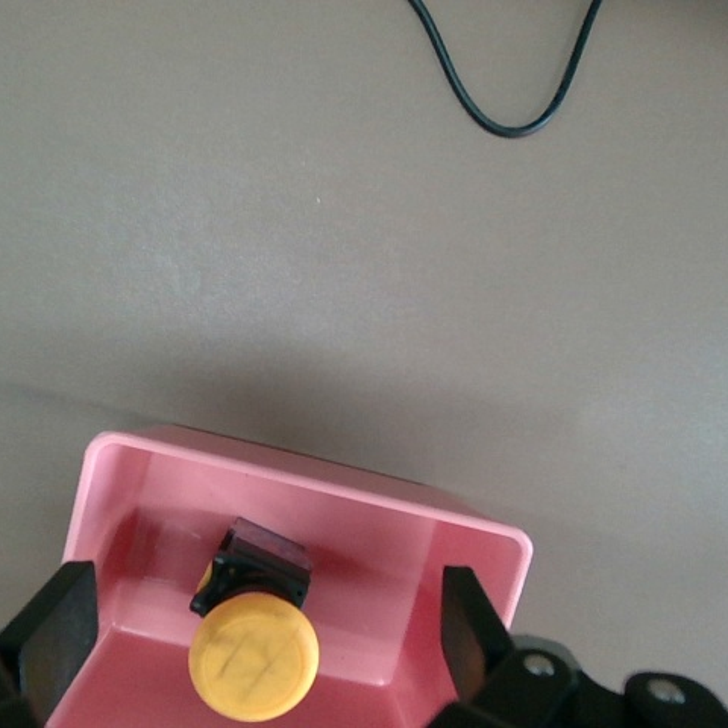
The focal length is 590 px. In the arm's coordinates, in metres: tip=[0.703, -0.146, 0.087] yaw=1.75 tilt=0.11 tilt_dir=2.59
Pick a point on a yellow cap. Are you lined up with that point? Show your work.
Yellow cap: pixel (254, 655)
Where the gripper would land: (271, 499)
Offset right in the picture ≈ -0.007 m
Offset up in the picture ≈ -0.026 m
Picture right, in the arm's axes = (cos(yaw), sin(yaw)) = (cos(1.75), sin(1.75)) = (-0.178, 0.984)
Picture up, in the arm's axes = (-sin(yaw), cos(yaw)) = (-0.984, -0.178)
Move = offset right * picture right + offset up * picture up = -0.007 * (-0.178, 0.984) + (-0.026) * (-0.984, -0.178) = (0.027, -0.002) m
New position = tip + move = (0.703, -0.146) + (0.027, -0.002) = (0.730, -0.148) m
Distance to move = sqrt(0.027^2 + (-0.002)^2) = 0.027 m
Lined up (within 0.02 m)? 0.027 >= 0.02, so no
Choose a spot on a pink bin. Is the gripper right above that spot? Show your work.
Pink bin: pixel (163, 493)
Where the gripper would land: (271, 499)
Offset right in the picture ≈ -0.046 m
Offset up in the picture ≈ 0.004 m
Picture right, in the arm's axes = (cos(yaw), sin(yaw)) = (cos(1.75), sin(1.75)) = (-0.178, 0.984)
Picture up, in the arm's axes = (-sin(yaw), cos(yaw)) = (-0.984, -0.178)
Move = offset right * picture right + offset up * picture up = -0.046 * (-0.178, 0.984) + 0.004 * (-0.984, -0.178) = (0.004, -0.046) m
New position = tip + move = (0.703, -0.146) + (0.004, -0.046) = (0.707, -0.192) m
Distance to move = sqrt(0.004^2 + (-0.046)^2) = 0.046 m
Lined up (within 0.02 m)? 0.046 >= 0.02, so no
